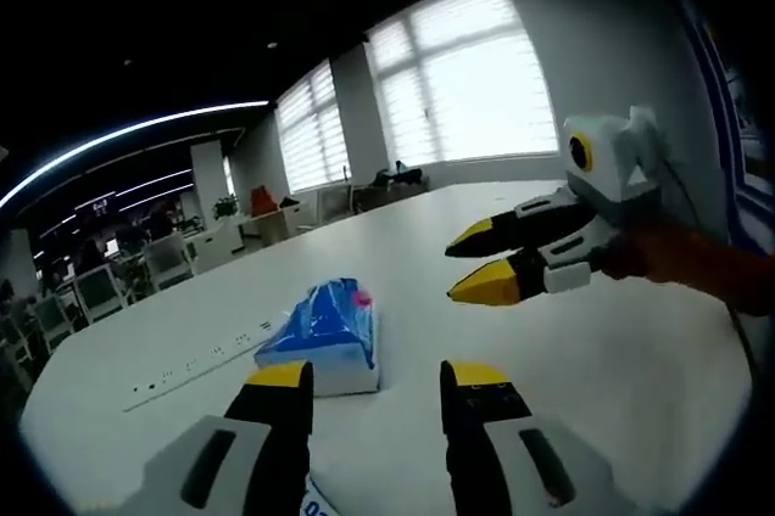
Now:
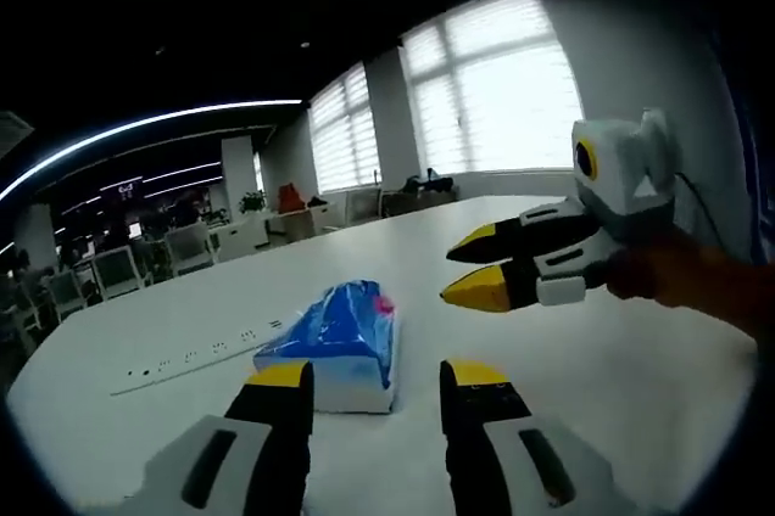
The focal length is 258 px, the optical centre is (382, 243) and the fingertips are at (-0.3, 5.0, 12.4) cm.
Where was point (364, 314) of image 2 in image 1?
[347, 308]
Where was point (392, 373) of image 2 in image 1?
[375, 355]
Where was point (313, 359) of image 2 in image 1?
[308, 352]
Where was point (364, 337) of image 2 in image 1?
[349, 327]
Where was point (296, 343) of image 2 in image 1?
[291, 338]
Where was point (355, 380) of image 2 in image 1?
[343, 364]
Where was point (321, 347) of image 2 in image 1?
[312, 339]
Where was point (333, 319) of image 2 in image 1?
[320, 314]
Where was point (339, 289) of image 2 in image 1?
[322, 287]
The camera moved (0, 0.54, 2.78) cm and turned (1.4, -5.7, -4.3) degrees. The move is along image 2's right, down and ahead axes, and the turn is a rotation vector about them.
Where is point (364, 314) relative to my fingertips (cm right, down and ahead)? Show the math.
In image 1: (347, 308)
Lens distortion: small
Corrected for the turn = (347, 308) rotated by (-1.4, 5.7, 4.3) degrees = (368, 312)
Shift in x = 368 - 364 = 4 px, too small to triangulate
Depth: about 21.3 cm
Right of the camera: about -1.5 cm
Down from the camera: about 6.1 cm
Offset = (right, down, depth) - fingertips = (-1.5, 6.1, 21.3) - (-0.3, 5.0, 12.4) = (-1.2, 1.1, 8.9) cm
If I closed now, would that point be between the fingertips? no
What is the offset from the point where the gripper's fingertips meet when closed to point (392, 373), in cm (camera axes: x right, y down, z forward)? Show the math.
In image 1: (375, 355)
Lens distortion: small
Corrected for the turn = (375, 355) rotated by (-1.4, 5.7, 4.3) degrees = (392, 363)
Shift in y = 363 - 373 = -10 px
Pixels from centre = 363 - 243 = 120 px
Depth = (focal length * move down - pixels from centre * move ahead) / shift = (258 * 0.54 - 120 * 2.78) / (-10) = (139.32 - 333.6) / (-10) = -194.28 / (-10) = 19.4 cm
Right of the camera: about 0.9 cm
Down from the camera: about 10.7 cm
Offset = (right, down, depth) - fingertips = (0.9, 10.7, 19.4) - (-0.3, 5.0, 12.4) = (1.2, 5.7, 7.0) cm
If I closed now, would that point be between the fingertips? no
